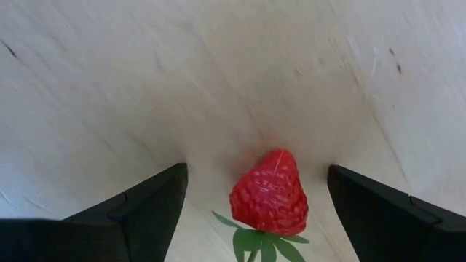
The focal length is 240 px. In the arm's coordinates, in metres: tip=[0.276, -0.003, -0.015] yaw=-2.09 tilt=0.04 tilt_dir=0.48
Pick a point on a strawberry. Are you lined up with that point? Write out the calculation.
Strawberry: pixel (269, 193)
Going straight down, the gripper lands at: (256, 174)
Gap right in the image ≈ 0.003 m
Gap up in the image ≈ 0.002 m
Image right, in the arm's axes = (cos(yaw), sin(yaw)) = (cos(-2.09), sin(-2.09)) = (-0.496, -0.868)
Image up, in the arm's axes = (-sin(yaw), cos(yaw)) = (0.868, -0.496)
Move = gap right × image right + gap up × image up = 0.003 × (-0.496, -0.868) + 0.002 × (0.868, -0.496) = (0.000, -0.004) m
Target = tip + move = (0.276, -0.003) + (0.000, -0.004) = (0.276, -0.007) m
Distance to move = √(0.000² + (-0.004)²) = 0.004 m
Lined up (within 0.02 m)? 0.004 < 0.02, so yes
